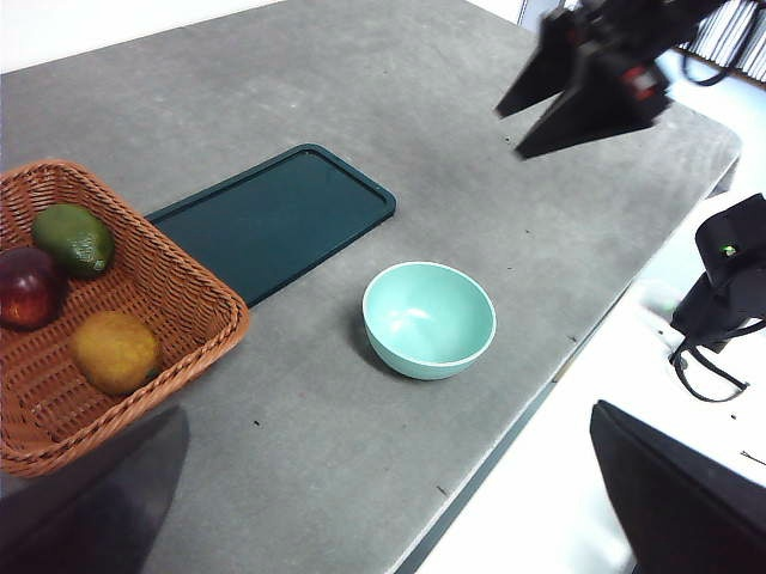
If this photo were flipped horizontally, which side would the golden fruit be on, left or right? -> right
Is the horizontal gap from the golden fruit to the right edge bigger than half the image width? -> yes
